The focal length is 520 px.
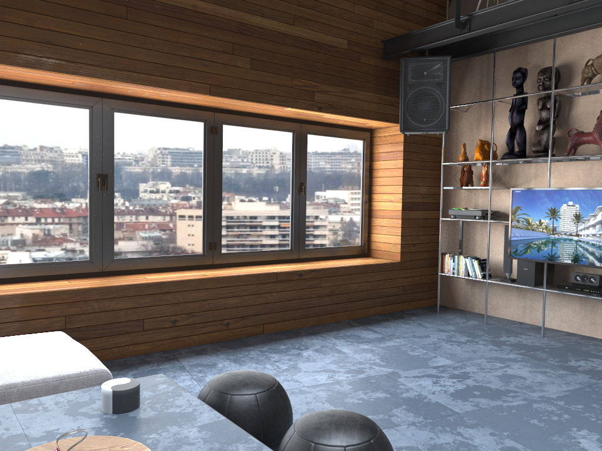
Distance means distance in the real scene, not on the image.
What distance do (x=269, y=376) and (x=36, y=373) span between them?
3.06ft

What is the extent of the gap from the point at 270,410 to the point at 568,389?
2.25m

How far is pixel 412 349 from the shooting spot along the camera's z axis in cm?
409

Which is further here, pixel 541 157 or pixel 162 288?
pixel 541 157

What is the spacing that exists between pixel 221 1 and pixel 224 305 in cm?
241

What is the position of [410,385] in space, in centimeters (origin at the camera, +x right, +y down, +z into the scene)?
(69, 102, 329)

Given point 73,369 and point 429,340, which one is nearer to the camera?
point 73,369

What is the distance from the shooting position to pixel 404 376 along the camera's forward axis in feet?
11.4

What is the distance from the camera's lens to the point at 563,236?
169 inches

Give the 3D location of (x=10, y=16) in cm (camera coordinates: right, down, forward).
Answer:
(-179, -129, 322)

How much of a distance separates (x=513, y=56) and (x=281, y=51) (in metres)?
2.37

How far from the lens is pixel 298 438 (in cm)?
160

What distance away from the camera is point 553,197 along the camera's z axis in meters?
4.35

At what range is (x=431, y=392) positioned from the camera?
3176 mm

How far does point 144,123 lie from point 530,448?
3498 millimetres

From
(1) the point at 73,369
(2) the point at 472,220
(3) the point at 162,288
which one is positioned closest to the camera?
(1) the point at 73,369

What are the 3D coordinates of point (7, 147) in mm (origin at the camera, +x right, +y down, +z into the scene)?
(-2057, -542, 3653)

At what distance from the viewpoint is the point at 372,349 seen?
4.07 meters

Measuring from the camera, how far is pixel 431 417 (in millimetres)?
2812

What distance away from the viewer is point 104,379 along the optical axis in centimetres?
218

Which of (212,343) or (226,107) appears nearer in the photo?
(212,343)

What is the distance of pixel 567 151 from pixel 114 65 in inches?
144

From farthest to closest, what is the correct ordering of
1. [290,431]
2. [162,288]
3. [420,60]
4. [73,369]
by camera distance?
[420,60] > [162,288] > [73,369] > [290,431]
